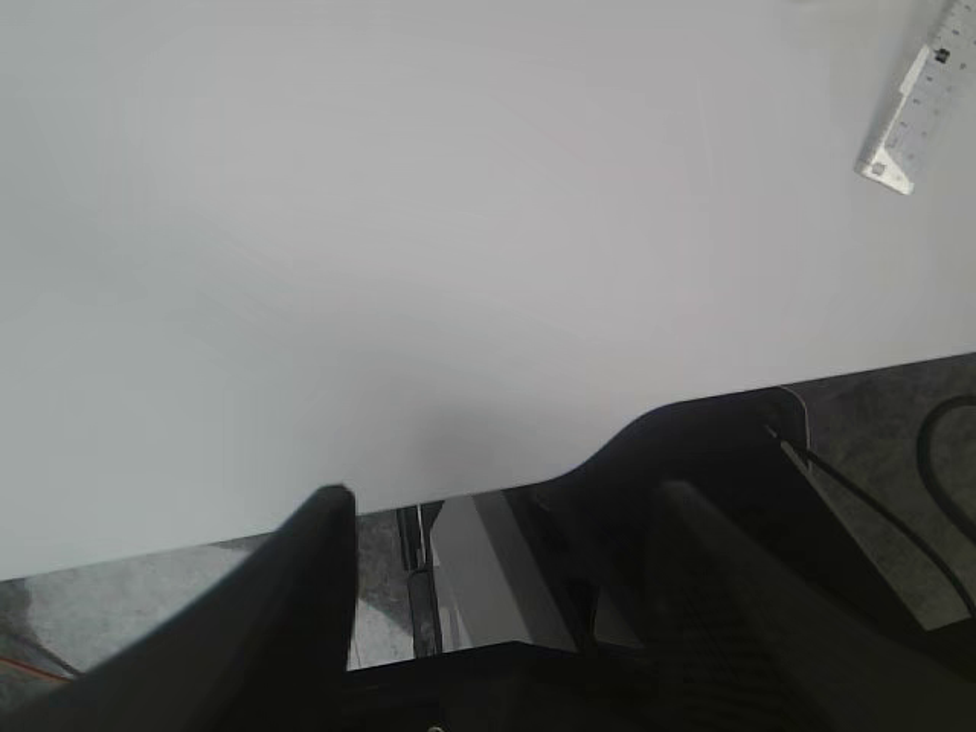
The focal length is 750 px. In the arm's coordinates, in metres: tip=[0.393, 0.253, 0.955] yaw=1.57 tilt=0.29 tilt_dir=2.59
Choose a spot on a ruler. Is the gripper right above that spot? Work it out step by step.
Ruler: pixel (918, 115)
Where the gripper would land: (424, 361)
Offset right in the image ≈ 0.215 m
Offset up in the image ≈ 0.104 m
Image right, in the arm's axes = (cos(yaw), sin(yaw)) = (cos(1.57), sin(1.57)) = (0.001, 1.000)
Image up, in the arm's axes = (-sin(yaw), cos(yaw)) = (-1.000, 0.001)
Move = offset right × image right + offset up × image up = 0.215 × (0.001, 1.000) + 0.104 × (-1.000, 0.001) = (-0.104, 0.215) m
Target = tip + move = (0.393, 0.253) + (-0.104, 0.215) = (0.289, 0.468) m
Distance to move = √((-0.104)² + 0.215²) = 0.239 m
Lined up (within 0.02 m)? 0.239 ≥ 0.02, so no
